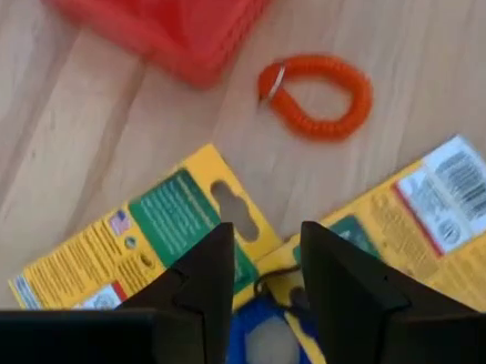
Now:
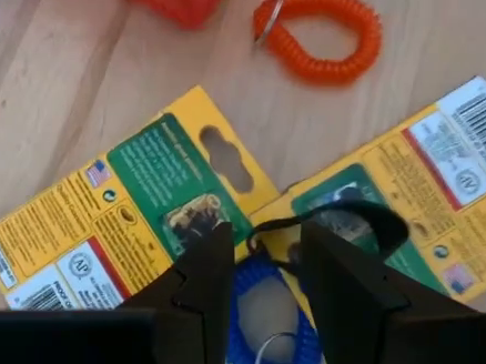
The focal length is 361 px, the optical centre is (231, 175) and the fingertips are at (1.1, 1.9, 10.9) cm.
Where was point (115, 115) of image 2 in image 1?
[134, 168]
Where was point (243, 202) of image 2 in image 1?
[250, 249]
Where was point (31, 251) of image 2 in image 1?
[60, 293]
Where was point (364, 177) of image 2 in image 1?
[357, 226]
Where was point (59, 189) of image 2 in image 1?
[85, 236]
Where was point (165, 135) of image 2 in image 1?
[180, 188]
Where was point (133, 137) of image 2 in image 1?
[152, 189]
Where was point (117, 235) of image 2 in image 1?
[137, 279]
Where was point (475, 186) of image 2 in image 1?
[456, 236]
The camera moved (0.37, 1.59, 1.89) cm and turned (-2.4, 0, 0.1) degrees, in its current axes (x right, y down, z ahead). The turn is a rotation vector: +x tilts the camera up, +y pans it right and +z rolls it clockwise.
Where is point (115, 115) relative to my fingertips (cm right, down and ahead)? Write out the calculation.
In image 1: (134, 168)
Lens distortion: small
With the camera's turn undone = (134, 168) rotated by (2.4, 0, -0.1) degrees = (134, 153)
Parallax in y = 153 − 115 = 38 px
Pixels from centre = 153 − 175 = -22 px
Depth = (focal length × move down − pixels from centre × move ahead) / parallax = (361 × 1.59 − (-22) × 1.89) / 38 = (573.99 − (-41.58)) / 38 = 615.57 / 38 = 16.2 cm
Right of the camera = (x − centre x) × depth / focal length = (115 − 231) × 16.2 / 361 = -5.2 cm
Down from the camera = (y − centre y) × depth / focal length = (115 − 175) × 16.2 / 361 = -2.7 cm
From the fingertips = (right, down, depth) − fingertips = (-5.2, -2.7, 16.2) − (1.1, 1.9, 10.9) = (-6.3, -4.6, 5.3) cm
Between the fingers? no
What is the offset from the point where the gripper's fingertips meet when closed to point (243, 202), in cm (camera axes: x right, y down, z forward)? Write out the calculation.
In image 1: (250, 249)
Lens distortion: small
With the camera's turn undone = (250, 249) rotated by (2.4, 0, -0.1) degrees = (250, 233)
Parallax in y = 233 − 202 = 31 px
Pixels from centre = 233 − 175 = 58 px
Depth = (focal length × move down − pixels from centre × move ahead) / parallax = (361 × 1.59 − 58 × 1.89) / 31 = (573.99 − 109.62) / 31 = 464.37 / 31 = 15.0 cm
Right of the camera = (x − centre x) × depth / focal length = (243 − 231) × 15.0 / 361 = 0.5 cm
Down from the camera = (y − centre y) × depth / focal length = (202 − 175) × 15.0 / 361 = 1.1 cm
From the fingertips = (right, down, depth) − fingertips = (0.5, 1.1, 15.0) − (1.1, 1.9, 10.9) = (-0.6, -0.8, 4.1) cm
Between the fingers? no
